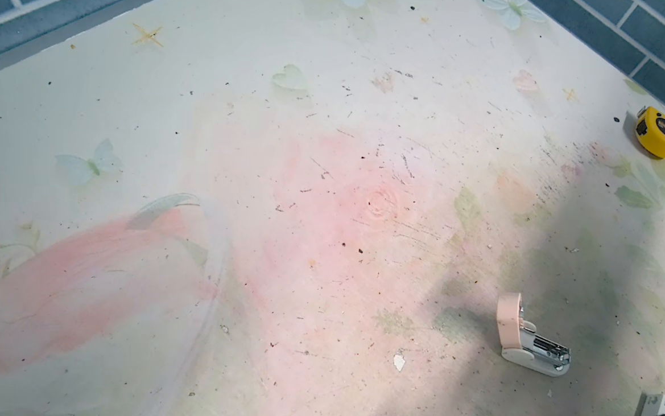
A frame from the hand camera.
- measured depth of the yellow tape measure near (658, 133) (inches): 17.5
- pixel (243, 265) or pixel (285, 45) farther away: pixel (285, 45)
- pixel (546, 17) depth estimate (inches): 22.7
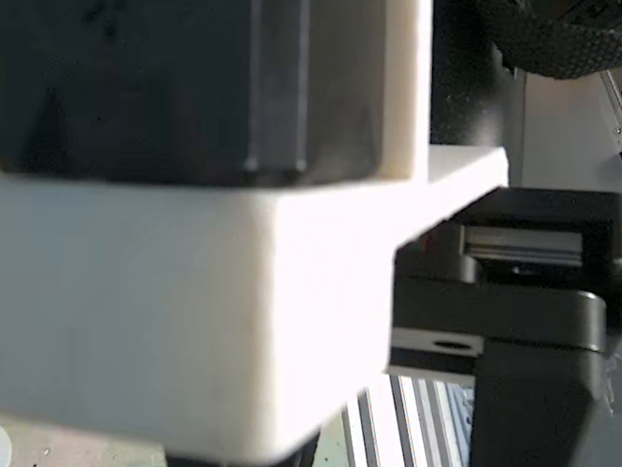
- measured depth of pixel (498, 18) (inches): 5.1
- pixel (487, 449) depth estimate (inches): 4.4
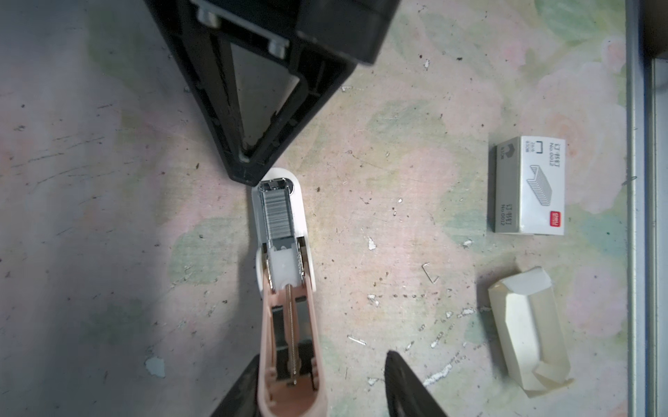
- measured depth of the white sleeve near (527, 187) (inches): 5.4
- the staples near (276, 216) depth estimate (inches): 4.8
